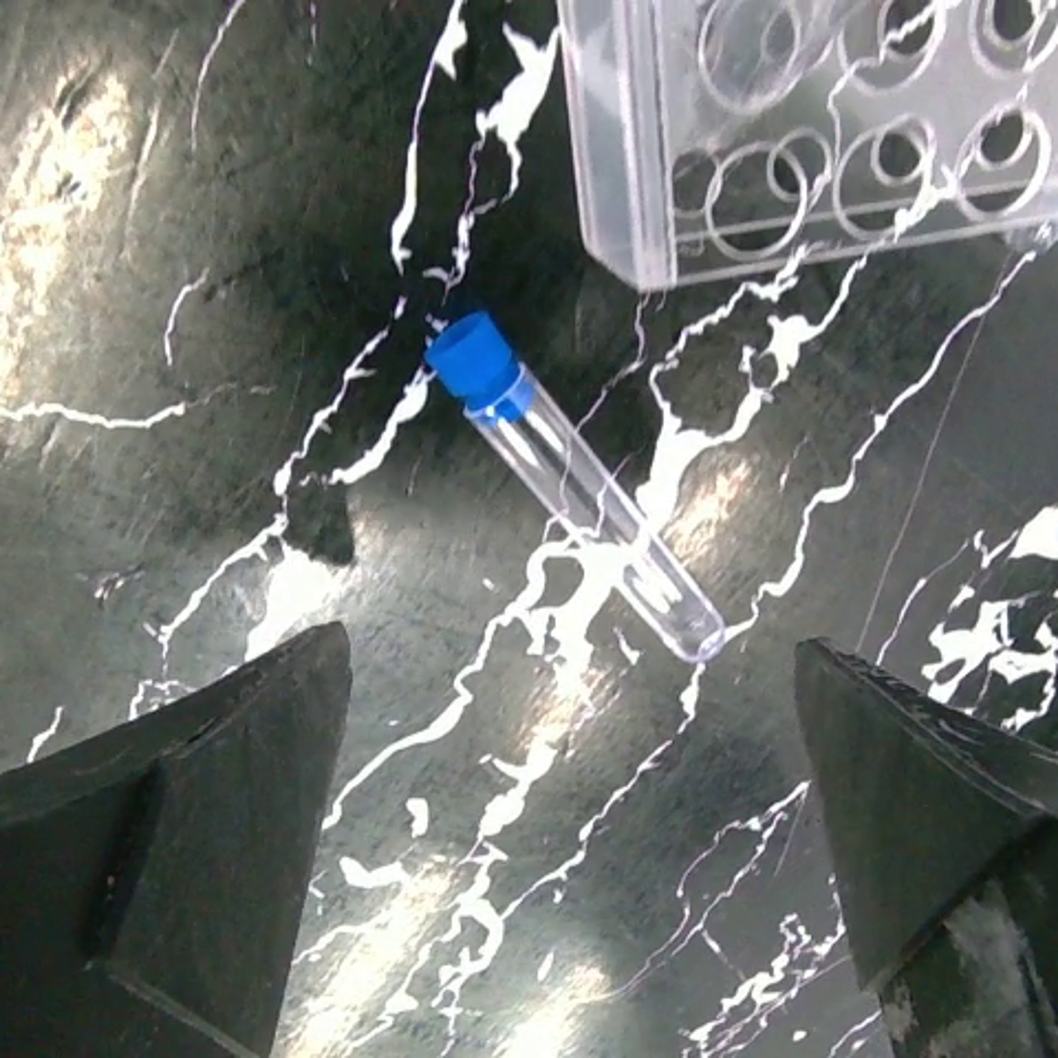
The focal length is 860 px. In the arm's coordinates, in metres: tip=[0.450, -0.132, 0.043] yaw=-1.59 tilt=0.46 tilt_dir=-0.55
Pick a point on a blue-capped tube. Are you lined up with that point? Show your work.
Blue-capped tube: pixel (523, 424)
Spot straight below the gripper: (542, 566)
Error right in the picture ~ -0.004 m
Error up in the picture ~ 0.032 m
Picture right, in the arm's axes = (cos(yaw), sin(yaw)) = (cos(-1.59), sin(-1.59)) = (-0.019, -1.000)
Picture up, in the arm's axes = (-sin(yaw), cos(yaw)) = (1.000, -0.019)
Move = error right * picture right + error up * picture up = -0.004 * (-0.019, -1.000) + 0.032 * (1.000, -0.019) = (0.032, 0.003) m
New position = tip + move = (0.450, -0.132) + (0.032, 0.003) = (0.482, -0.129) m
Length of the move = sqrt(0.032**2 + 0.003**2) = 0.032 m
Lined up (within 0.02 m)? 0.032 >= 0.02, so no
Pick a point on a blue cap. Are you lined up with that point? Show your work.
Blue cap: pixel (474, 362)
Spot straight below the gripper: (542, 566)
Error right in the picture ~ -0.013 m
Error up in the picture ~ 0.046 m
Picture right, in the arm's axes = (cos(yaw), sin(yaw)) = (cos(-1.59), sin(-1.59)) = (-0.019, -1.000)
Picture up, in the arm's axes = (-sin(yaw), cos(yaw)) = (1.000, -0.019)
Move = error right * picture right + error up * picture up = -0.013 * (-0.019, -1.000) + 0.046 * (1.000, -0.019) = (0.046, 0.012) m
New position = tip + move = (0.450, -0.132) + (0.046, 0.012) = (0.496, -0.120) m
Length of the move = sqrt(0.046**2 + 0.012**2) = 0.048 m
Lined up (within 0.02 m)? 0.048 >= 0.02, so no
